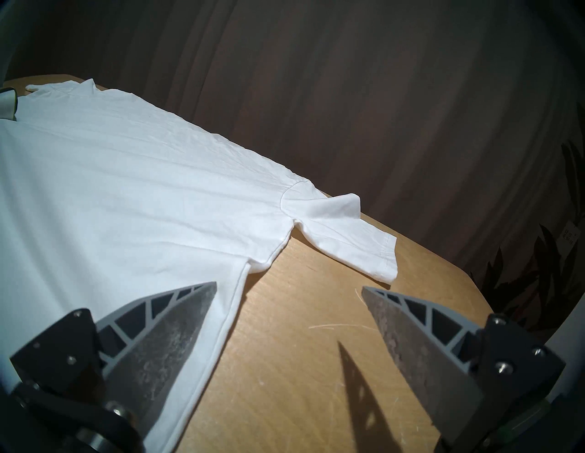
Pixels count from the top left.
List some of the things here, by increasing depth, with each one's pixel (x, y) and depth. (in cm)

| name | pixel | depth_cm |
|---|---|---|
| white t-shirt | [110, 199] | 15.3 |
| dark curtain | [449, 122] | 76.4 |

